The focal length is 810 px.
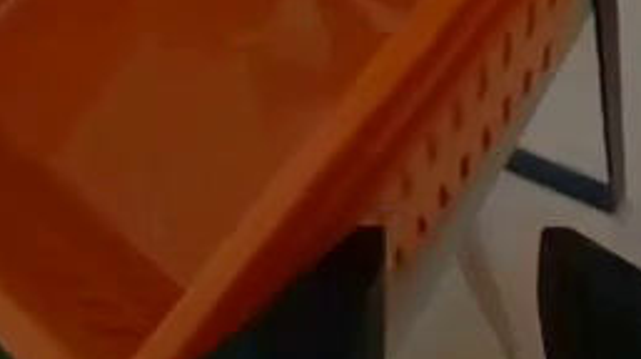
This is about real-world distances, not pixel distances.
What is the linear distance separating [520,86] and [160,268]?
7.5 cm

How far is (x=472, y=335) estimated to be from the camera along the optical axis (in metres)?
0.298

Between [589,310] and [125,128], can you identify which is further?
[125,128]

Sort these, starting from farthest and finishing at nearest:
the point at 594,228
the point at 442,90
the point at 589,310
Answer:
the point at 594,228, the point at 442,90, the point at 589,310

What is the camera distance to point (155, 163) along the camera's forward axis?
0.550 feet

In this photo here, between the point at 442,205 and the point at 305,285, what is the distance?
0.051 metres

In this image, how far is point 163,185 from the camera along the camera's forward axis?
16.5 cm

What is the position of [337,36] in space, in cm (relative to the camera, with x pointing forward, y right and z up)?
(16.8, 0.4, 3.0)

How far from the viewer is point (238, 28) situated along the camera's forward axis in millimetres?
176

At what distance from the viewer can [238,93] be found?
0.169 meters

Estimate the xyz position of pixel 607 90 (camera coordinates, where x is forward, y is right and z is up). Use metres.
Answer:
(0.228, 0.084, 0.026)

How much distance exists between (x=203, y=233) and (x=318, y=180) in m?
0.064

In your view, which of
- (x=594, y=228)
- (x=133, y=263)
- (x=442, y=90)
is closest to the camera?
(x=442, y=90)

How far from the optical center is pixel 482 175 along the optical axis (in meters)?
0.142

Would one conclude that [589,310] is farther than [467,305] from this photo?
No

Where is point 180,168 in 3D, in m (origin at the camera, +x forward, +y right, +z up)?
(0.165, -0.027, 0.002)

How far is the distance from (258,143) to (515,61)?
0.186 feet

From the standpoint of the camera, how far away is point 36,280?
4.39 inches

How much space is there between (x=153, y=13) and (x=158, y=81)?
18mm

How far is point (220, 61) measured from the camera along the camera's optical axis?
0.173 meters

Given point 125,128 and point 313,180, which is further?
point 125,128

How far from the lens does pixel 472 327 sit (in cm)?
29.9

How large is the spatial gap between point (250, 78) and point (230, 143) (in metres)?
0.015
